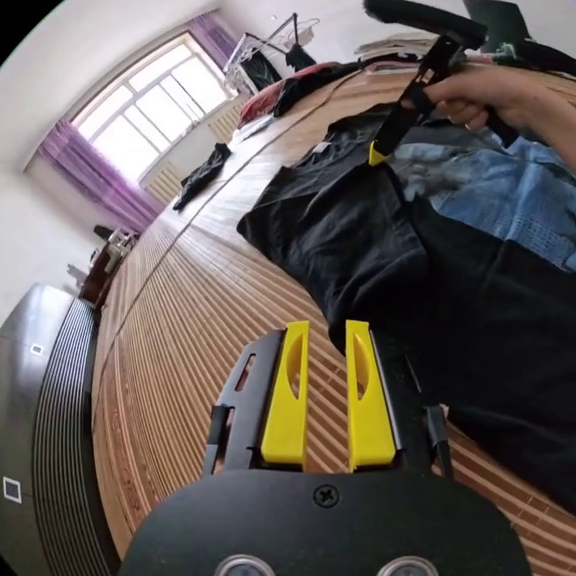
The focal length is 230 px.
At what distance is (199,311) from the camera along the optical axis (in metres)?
0.42

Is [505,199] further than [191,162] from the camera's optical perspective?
No

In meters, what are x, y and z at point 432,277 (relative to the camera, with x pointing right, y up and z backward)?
(0.144, 0.015, -0.199)

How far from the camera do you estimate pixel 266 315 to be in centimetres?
30.7

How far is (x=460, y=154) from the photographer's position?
26.3 cm

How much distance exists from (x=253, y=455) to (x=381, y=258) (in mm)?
233

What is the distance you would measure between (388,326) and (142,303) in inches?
29.49

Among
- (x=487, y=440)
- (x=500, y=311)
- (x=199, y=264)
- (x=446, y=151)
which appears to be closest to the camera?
(x=487, y=440)

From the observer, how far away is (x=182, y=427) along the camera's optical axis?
11.50 inches

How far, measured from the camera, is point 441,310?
177 mm

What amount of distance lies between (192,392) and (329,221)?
331 mm

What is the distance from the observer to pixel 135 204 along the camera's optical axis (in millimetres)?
3907

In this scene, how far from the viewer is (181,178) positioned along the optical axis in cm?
408.6

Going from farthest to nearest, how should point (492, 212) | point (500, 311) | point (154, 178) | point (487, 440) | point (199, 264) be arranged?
1. point (154, 178)
2. point (199, 264)
3. point (492, 212)
4. point (500, 311)
5. point (487, 440)

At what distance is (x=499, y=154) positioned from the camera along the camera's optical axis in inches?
8.62

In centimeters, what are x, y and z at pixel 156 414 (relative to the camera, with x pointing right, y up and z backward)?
(-25.3, -21.9, -34.7)

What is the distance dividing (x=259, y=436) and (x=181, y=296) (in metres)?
0.50

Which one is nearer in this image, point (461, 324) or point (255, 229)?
point (461, 324)

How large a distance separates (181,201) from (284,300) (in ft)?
3.51

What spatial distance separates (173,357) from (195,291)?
142 mm

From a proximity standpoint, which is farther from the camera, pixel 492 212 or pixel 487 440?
pixel 492 212

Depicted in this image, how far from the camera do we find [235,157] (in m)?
1.04

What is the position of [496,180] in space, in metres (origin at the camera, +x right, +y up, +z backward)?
(0.266, 0.159, -0.204)
